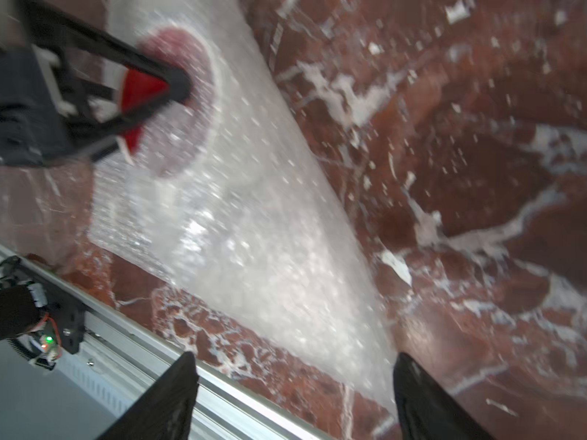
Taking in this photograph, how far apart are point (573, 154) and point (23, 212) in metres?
0.622

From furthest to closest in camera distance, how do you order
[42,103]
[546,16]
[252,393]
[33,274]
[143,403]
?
[33,274] → [252,393] → [546,16] → [42,103] → [143,403]

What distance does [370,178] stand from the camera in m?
0.183

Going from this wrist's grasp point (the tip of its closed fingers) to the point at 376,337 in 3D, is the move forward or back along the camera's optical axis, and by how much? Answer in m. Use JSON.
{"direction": "forward", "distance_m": 0.096}

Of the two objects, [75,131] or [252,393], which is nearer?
[75,131]

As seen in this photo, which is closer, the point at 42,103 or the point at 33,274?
the point at 42,103

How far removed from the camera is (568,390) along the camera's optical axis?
150 mm

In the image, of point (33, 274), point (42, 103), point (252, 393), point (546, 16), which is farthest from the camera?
point (33, 274)

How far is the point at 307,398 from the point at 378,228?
0.502ft

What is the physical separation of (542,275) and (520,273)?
0.011m

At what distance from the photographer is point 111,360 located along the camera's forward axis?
0.315 metres

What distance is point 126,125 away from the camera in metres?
0.140

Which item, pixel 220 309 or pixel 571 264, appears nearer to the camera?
pixel 571 264

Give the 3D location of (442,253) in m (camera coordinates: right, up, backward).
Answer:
(0.102, -0.021, -0.170)

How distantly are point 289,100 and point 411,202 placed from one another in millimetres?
120

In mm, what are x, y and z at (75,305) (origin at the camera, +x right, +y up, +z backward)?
(-288, -106, -324)

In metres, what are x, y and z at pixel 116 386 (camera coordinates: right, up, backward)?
(-0.227, -0.198, -0.313)

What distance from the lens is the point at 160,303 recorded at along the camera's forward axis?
277 mm

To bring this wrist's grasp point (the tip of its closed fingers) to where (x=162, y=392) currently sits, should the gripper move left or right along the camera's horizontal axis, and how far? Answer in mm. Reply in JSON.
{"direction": "left", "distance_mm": 39}

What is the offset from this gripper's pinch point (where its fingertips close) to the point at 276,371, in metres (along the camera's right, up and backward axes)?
(-0.016, -0.079, -0.132)

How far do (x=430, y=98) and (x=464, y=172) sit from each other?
0.051 m

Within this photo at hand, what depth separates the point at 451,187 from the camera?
16.5 cm

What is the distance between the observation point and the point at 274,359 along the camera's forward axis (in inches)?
8.93

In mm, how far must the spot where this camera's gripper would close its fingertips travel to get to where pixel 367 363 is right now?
128

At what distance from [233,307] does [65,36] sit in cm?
20.7

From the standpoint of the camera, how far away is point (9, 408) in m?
0.444

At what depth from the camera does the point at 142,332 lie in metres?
0.292
